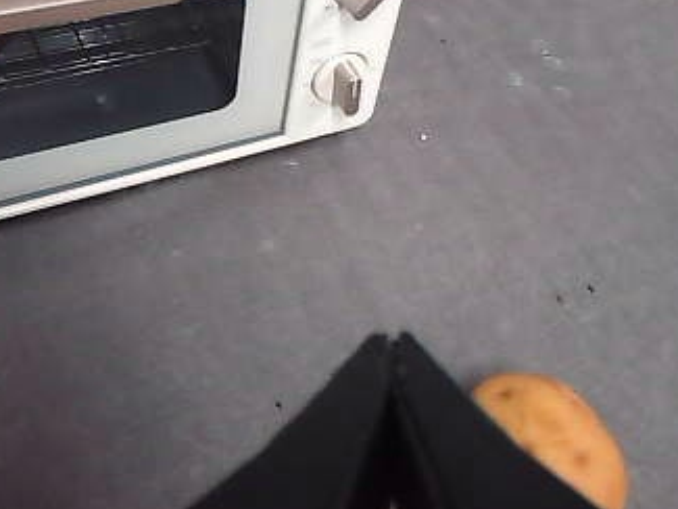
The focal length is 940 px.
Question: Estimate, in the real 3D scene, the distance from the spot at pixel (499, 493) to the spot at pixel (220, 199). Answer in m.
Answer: 0.52 m.

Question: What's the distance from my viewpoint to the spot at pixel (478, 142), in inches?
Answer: 26 in.

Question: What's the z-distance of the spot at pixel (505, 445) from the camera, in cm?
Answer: 10 cm.

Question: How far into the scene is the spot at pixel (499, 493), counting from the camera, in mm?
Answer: 88 mm.

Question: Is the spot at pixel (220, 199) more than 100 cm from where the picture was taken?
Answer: No.

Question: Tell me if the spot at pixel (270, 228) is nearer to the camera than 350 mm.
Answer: No.

